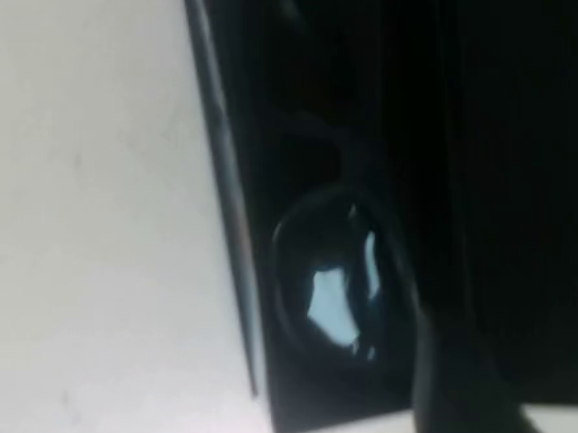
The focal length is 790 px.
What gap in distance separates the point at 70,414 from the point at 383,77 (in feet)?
0.446

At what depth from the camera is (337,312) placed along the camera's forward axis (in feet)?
0.778

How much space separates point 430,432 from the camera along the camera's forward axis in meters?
0.080

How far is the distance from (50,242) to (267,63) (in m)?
0.081

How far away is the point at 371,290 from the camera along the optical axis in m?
0.233

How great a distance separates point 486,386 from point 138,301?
0.527 ft

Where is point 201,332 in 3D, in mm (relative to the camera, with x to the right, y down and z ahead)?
(-27, 35, 240)

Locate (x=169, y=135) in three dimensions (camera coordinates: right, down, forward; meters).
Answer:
(-0.034, -0.023, 0.226)

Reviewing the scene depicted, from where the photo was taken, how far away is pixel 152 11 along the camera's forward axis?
21.8 cm

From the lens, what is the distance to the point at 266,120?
22.3 cm

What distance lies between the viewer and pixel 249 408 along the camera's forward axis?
249 millimetres

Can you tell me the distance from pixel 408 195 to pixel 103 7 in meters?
0.099

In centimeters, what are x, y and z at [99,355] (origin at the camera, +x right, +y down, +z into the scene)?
(-5.7, 4.2, 23.6)

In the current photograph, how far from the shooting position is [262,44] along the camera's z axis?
21.7cm

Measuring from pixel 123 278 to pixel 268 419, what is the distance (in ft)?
0.213

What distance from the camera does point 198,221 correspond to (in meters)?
0.233

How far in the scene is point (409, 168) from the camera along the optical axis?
0.736 feet
